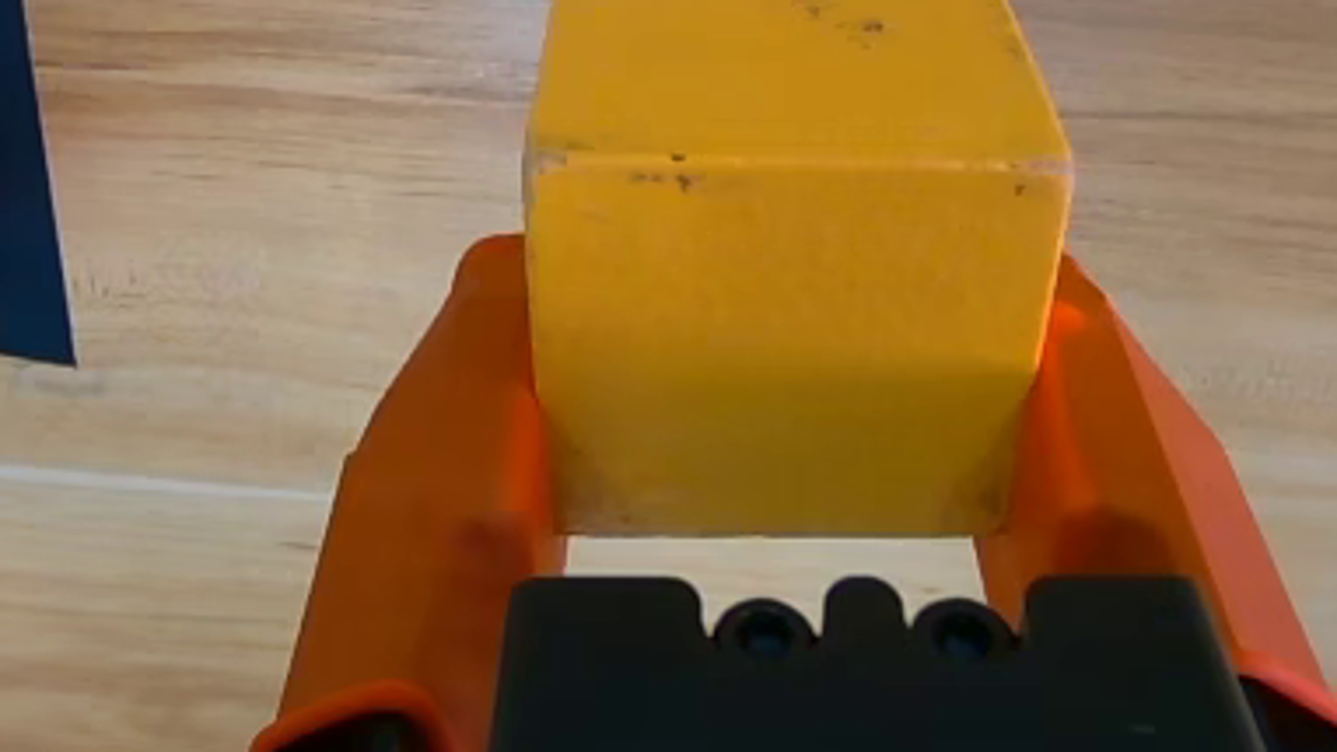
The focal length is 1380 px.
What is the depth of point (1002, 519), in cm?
12.6
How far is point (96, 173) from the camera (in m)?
0.27
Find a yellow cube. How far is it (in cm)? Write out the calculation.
Location: (796, 148)
Edges: (530, 239), (1062, 239)
Apparent size = 1062 - 530 = 532 px
Physical size: about 4.3 cm
Depth = focal length * physical size / apparent size = 1380 * 4.3 / 532 = 11.2 cm
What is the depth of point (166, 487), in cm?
30.4
